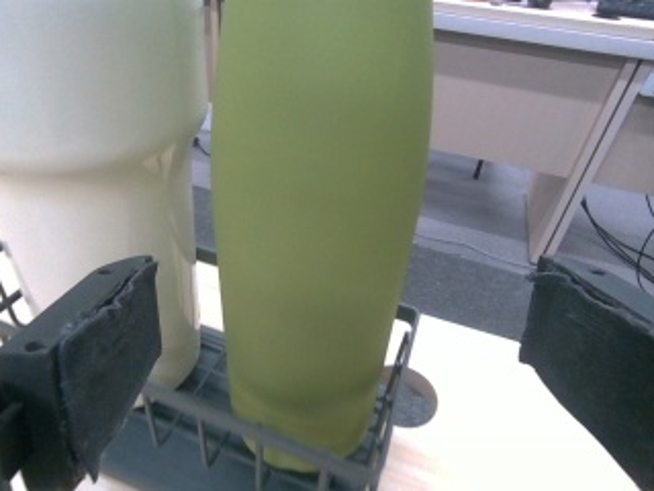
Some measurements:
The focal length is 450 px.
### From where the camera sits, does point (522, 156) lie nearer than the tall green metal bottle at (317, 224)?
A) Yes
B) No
B)

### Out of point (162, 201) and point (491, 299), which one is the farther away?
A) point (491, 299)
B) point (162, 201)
A)

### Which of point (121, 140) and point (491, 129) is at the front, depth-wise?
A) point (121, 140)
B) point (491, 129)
A)

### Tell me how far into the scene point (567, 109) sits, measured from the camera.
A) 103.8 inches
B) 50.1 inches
B)

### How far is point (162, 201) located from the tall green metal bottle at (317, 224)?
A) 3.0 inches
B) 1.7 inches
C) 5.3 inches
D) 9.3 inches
A)

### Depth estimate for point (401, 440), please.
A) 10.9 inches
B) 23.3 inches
A)

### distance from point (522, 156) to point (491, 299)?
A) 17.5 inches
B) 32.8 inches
A)

